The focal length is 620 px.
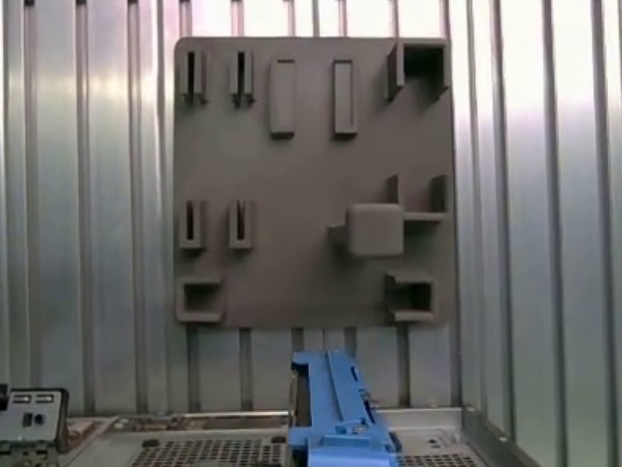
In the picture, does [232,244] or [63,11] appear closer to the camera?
[232,244]

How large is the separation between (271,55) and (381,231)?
20.0 centimetres

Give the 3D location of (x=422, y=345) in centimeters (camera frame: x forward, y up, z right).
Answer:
(47.3, -8.5, 8.4)

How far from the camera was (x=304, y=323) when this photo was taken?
464 mm

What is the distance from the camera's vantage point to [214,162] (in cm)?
46.2

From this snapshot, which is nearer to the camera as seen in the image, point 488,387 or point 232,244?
point 232,244

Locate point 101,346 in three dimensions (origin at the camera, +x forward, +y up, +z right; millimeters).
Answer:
(465, -85, -157)

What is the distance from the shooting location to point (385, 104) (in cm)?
46.5

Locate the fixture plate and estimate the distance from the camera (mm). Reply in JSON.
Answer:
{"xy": [317, 178], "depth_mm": 463}

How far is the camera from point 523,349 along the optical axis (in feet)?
1.564

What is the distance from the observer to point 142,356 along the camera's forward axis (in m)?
0.466

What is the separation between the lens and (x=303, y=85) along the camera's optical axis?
46.2 cm

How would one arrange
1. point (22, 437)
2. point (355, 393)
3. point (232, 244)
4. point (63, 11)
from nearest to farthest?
point (355, 393)
point (22, 437)
point (232, 244)
point (63, 11)

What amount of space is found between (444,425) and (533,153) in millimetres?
216

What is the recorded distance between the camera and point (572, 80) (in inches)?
18.91

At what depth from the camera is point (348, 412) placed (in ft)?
0.560

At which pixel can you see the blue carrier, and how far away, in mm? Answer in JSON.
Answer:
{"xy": [342, 453], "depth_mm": 130}

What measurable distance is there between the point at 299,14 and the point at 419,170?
5.89 inches

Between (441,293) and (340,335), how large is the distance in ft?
0.268
